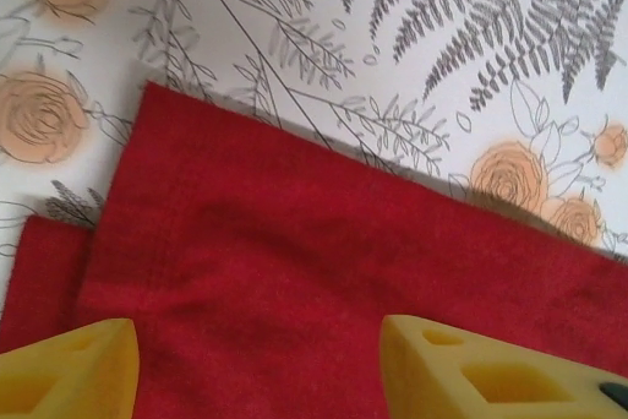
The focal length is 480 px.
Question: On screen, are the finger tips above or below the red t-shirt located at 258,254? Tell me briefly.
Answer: In the 2D image, the finger tips are below the red t-shirt located at 258,254.

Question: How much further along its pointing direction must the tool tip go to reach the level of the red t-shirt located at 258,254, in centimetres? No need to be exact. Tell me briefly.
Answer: The axial distance from the jaws to the red t-shirt located at 258,254 is 6cm.

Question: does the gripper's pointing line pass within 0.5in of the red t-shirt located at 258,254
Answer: no

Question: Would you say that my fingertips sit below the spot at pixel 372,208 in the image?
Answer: Yes.

